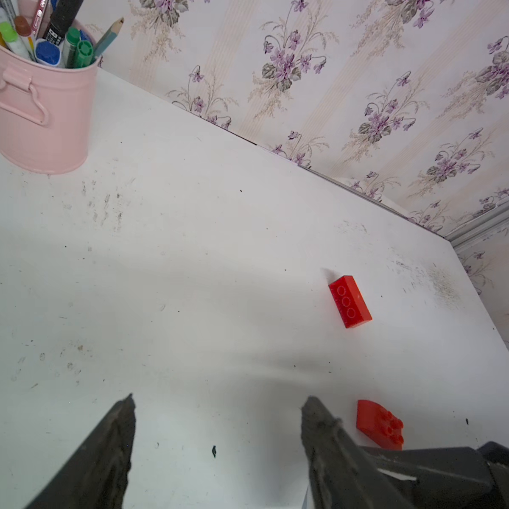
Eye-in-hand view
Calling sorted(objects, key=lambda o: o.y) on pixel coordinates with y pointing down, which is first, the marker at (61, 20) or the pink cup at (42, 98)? the marker
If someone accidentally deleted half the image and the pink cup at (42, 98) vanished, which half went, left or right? left
